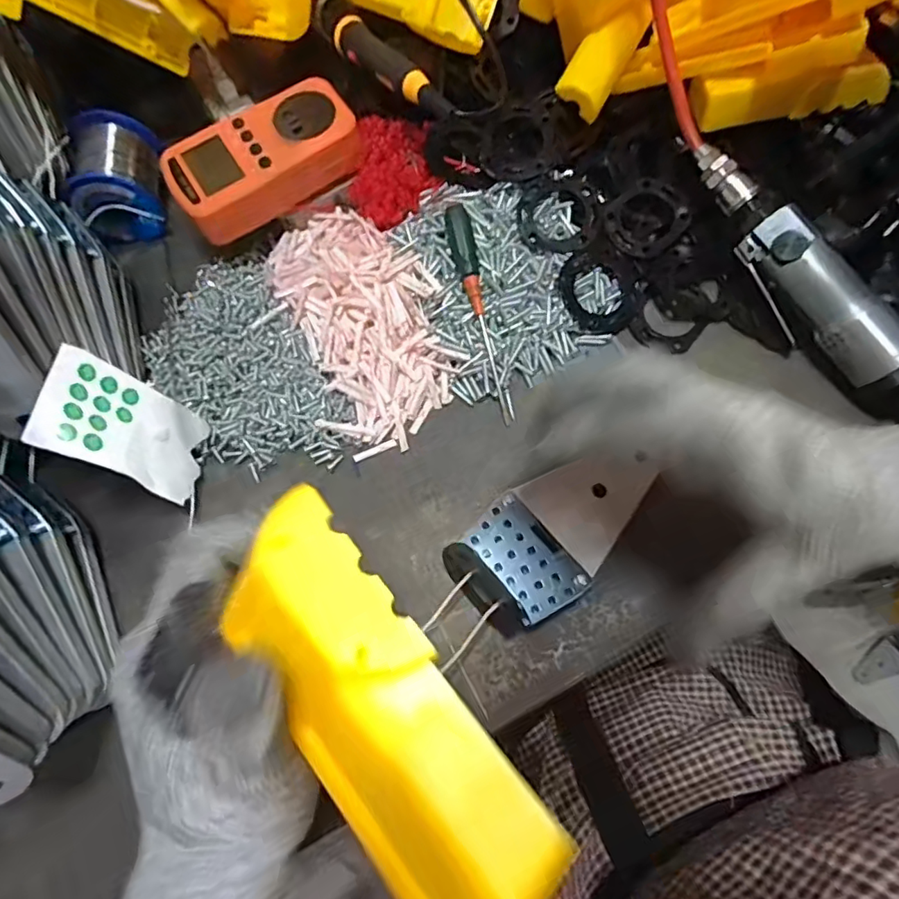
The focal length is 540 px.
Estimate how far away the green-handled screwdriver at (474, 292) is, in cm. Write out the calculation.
Edge pixels: (456, 203), (506, 423)
Actual size parallel to the image plane ≈ 15.2 cm
Size in the image = √((506 - 456)² + (423 - 203)²) = 226 px
Distance = focal length × actual size / size in the image = 540 × 15.2 / 226 = 36.3 cm
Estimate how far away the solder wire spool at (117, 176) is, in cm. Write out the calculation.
Edge pixels: (117, 112), (117, 245)
Actual size parallel to the image plane ≈ 9.7 cm
Size in the image = 245 - 112 = 133 px
Distance = focal length × actual size / size in the image = 540 × 9.7 / 133 = 39.4 cm
